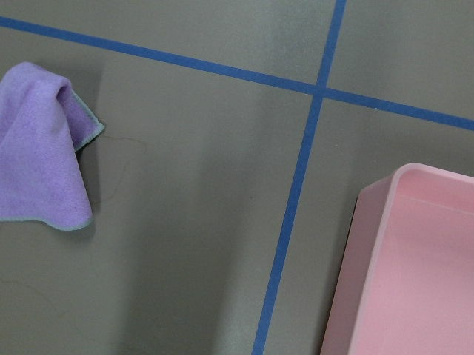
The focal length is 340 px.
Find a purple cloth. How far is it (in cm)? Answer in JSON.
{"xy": [47, 123], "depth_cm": 27.2}
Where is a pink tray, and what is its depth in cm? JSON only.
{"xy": [404, 302], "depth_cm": 31.3}
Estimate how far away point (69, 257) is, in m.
0.34
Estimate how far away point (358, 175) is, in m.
0.33
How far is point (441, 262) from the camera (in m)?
0.31
